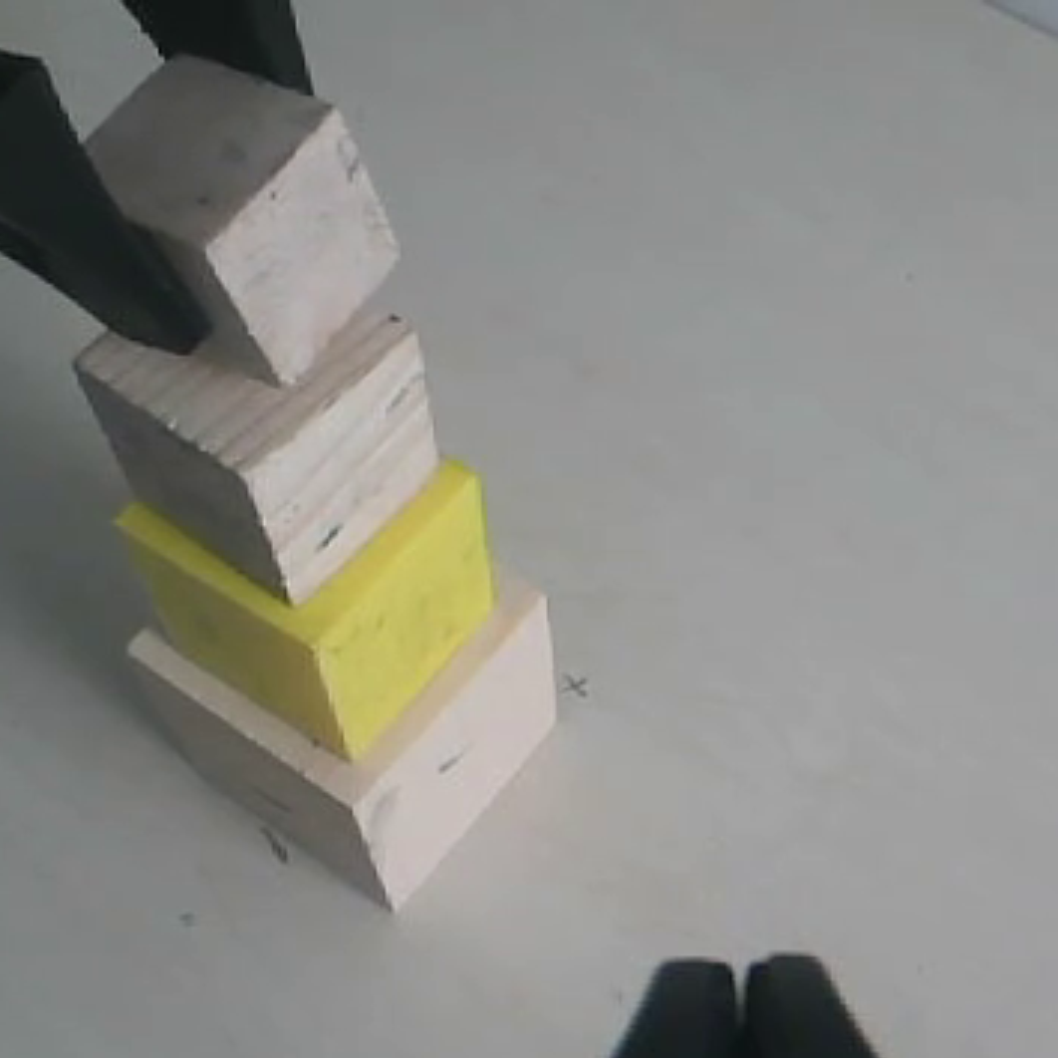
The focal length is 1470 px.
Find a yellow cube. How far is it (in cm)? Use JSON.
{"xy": [339, 659], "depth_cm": 34.6}
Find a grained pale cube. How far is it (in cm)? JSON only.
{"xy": [243, 177], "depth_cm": 27.1}
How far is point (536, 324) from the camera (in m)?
0.569
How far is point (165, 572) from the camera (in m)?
0.351
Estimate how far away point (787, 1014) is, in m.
0.104
